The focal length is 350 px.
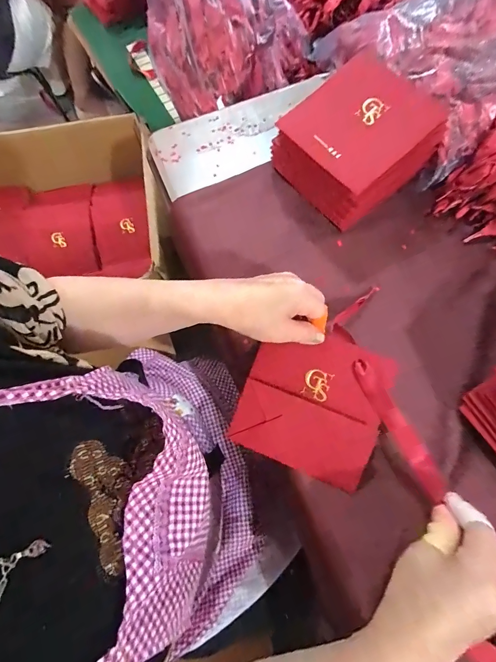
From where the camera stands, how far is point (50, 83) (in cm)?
176.3

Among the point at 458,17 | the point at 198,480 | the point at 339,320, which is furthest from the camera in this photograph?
the point at 458,17

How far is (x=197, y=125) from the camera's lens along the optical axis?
52.5 centimetres

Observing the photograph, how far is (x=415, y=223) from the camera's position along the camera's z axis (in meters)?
0.451

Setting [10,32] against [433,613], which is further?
[10,32]

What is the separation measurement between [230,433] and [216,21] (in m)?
0.678

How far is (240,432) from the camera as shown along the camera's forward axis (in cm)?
36.9

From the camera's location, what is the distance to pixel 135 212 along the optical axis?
2.417 feet

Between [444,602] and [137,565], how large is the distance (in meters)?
0.221

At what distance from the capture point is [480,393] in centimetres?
34.1

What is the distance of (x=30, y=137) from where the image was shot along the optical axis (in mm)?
696

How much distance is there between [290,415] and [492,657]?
0.863 feet

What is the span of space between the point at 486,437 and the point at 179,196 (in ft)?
1.519

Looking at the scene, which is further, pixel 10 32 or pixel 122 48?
pixel 10 32

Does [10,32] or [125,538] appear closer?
[125,538]

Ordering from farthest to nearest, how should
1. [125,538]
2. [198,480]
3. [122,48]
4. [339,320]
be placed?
[122,48]
[339,320]
[198,480]
[125,538]

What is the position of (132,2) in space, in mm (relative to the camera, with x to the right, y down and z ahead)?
(-304, -861, 908)

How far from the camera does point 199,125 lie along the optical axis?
523 mm

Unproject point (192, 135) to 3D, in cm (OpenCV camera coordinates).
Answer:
(-8.3, -29.0, 51.2)

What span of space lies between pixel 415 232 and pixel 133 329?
370 millimetres

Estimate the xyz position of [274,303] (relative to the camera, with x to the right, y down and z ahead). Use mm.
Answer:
(24, -24, 311)

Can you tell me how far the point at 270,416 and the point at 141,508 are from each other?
0.505 ft

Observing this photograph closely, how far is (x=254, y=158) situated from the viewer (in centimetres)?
49.8
